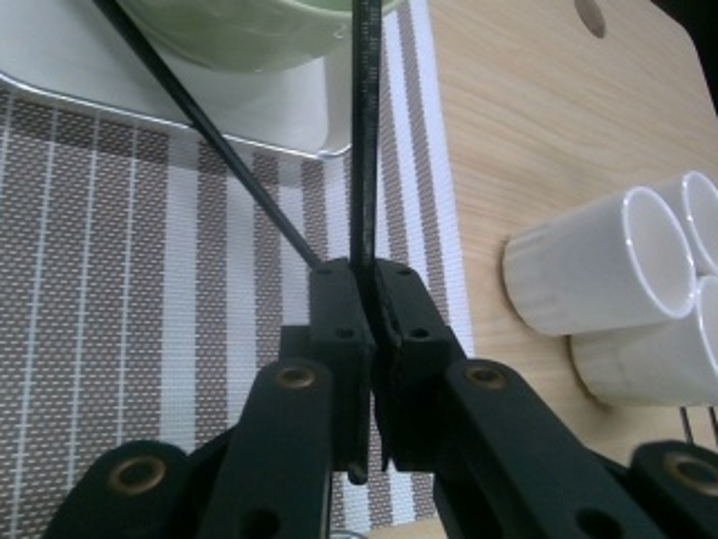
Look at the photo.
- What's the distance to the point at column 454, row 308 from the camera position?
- 0.243 m.
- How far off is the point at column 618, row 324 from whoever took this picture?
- 0.241 m.
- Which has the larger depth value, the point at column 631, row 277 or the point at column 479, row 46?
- The point at column 479, row 46.
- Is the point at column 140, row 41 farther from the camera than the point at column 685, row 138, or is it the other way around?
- The point at column 685, row 138.
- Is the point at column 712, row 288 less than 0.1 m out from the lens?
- No.
